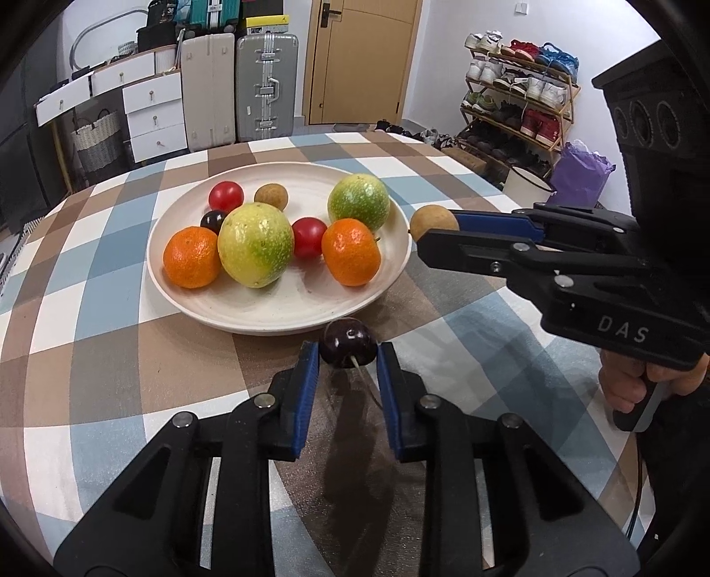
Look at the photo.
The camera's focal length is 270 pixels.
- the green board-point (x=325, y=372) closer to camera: not in view
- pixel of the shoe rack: (x=518, y=93)
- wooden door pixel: (x=359, y=58)
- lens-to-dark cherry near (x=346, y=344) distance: 13 centimeters
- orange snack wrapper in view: 0
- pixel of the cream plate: (x=275, y=311)
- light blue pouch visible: 0
